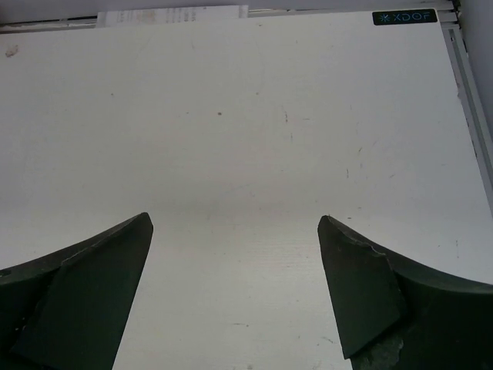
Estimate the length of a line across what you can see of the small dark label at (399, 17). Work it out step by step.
Real span ≈ 11.0 cm
Opposite edges: (373, 19), (436, 15)
Apparent span = √((436 − 373)² + (19 − 15)²) = 63 px
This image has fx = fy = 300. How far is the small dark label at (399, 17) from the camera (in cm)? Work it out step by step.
Distance from the camera = focal length × real span / apparent span = 300 × 11.0 / 63 = 52.4 cm
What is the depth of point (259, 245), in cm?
42.6
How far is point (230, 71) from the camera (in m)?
0.538
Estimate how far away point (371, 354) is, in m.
0.089
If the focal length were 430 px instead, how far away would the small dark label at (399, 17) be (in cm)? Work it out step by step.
Distance from the camera = focal length × real span / apparent span = 430 × 11.0 / 63 = 75.1 cm
